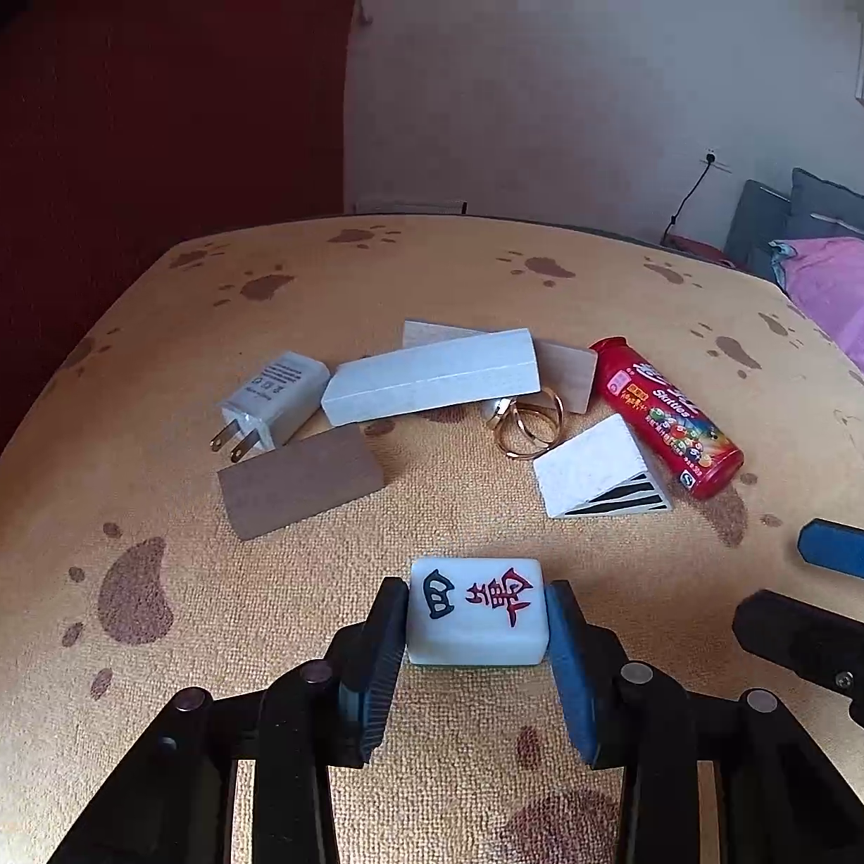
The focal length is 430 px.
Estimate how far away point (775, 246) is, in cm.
115.1
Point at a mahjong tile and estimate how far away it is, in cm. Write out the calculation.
Location: (477, 611)
Opposite edges: (477, 666), (478, 557)
Size in the image = sqrt((478 - 477)**2 + (666 - 557)**2) = 109 px
True size ~ 3.1 cm
Distance = focal length * true size / size in the image = 430 * 3.1 / 109 = 12.2 cm
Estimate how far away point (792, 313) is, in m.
0.405
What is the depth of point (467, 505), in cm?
16.4
